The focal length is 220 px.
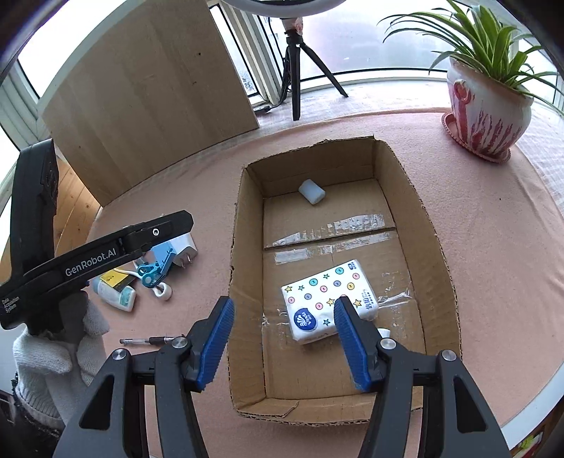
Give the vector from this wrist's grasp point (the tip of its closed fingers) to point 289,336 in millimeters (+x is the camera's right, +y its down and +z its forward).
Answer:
(5, 52, 65)

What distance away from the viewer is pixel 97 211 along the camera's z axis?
514mm

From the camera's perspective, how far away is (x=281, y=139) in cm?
35.6

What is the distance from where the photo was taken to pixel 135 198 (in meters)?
0.437

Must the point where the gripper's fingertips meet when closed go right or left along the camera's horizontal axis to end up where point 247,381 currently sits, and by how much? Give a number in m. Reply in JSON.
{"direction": "left", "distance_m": 0.030}

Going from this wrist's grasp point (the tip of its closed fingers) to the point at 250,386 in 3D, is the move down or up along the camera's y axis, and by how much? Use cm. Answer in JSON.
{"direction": "down", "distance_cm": 8.3}

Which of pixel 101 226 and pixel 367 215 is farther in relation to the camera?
pixel 101 226

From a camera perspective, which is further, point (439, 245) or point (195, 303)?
point (195, 303)

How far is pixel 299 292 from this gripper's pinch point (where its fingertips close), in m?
0.057

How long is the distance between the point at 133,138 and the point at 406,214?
55.2 centimetres

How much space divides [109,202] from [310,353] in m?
0.680

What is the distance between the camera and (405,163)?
10.13 inches

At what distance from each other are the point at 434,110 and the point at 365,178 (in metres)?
0.283

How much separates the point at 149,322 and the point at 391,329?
30.4 cm

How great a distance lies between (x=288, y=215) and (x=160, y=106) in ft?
1.232

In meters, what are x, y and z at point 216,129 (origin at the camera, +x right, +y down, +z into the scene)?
(-0.140, -0.242, 0.401)

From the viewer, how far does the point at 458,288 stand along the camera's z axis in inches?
6.52

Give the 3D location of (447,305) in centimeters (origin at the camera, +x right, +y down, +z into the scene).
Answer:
(12.2, 4.6, 12.2)

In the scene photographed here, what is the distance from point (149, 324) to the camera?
9.99 inches

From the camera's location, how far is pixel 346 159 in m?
0.237

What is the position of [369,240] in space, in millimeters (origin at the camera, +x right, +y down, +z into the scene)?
(92, -3, 219)

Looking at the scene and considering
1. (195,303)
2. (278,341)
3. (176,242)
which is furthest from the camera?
(176,242)

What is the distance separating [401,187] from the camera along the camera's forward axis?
0.188 meters

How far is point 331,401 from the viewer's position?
0.484 feet

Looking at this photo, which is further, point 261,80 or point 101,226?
point 101,226

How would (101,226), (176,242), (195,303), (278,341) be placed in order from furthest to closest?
(101,226) > (176,242) > (195,303) > (278,341)

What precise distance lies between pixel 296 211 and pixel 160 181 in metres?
0.356
